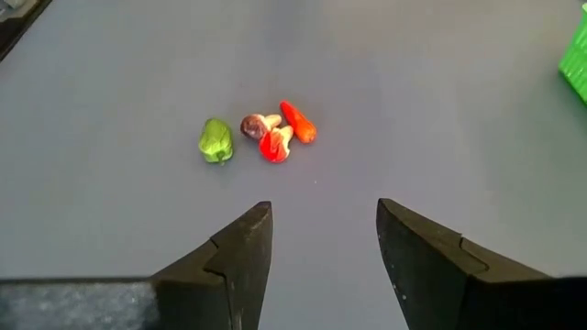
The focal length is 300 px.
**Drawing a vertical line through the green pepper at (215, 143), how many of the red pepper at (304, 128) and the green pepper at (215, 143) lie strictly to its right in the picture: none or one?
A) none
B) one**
B

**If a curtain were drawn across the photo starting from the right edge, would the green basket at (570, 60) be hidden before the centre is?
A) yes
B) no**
A

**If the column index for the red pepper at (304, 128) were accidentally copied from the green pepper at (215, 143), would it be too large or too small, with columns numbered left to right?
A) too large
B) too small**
B

